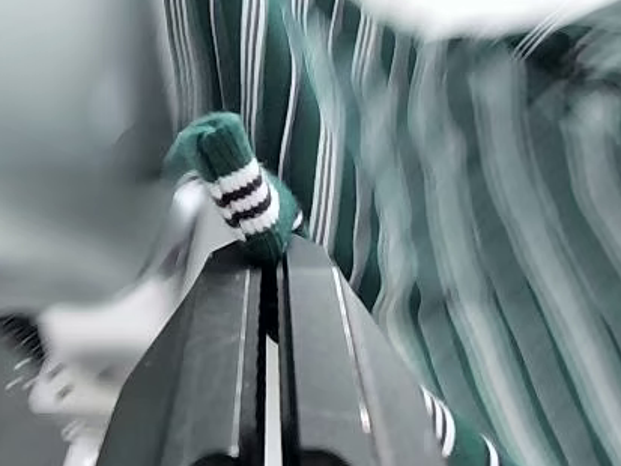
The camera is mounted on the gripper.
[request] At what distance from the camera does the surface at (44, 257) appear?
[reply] The estimated depth of the surface at (44, 257) from the camera is 14.3 cm.
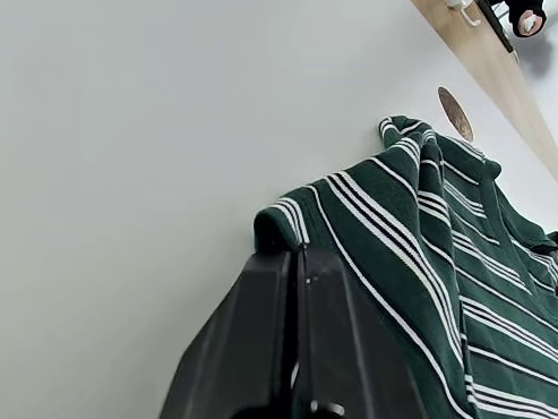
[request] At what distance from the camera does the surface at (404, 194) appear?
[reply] The estimated depth of the surface at (404, 194) from the camera is 12.9 cm.
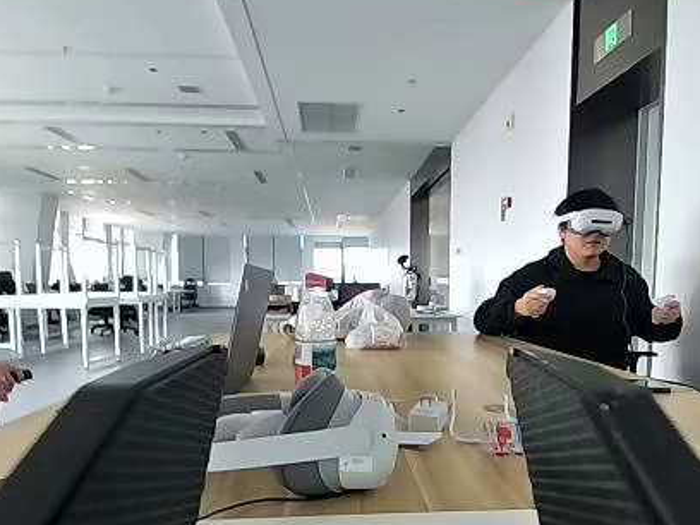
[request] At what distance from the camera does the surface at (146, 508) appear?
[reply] The estimated depth of the surface at (146, 508) from the camera is 6.8 cm.
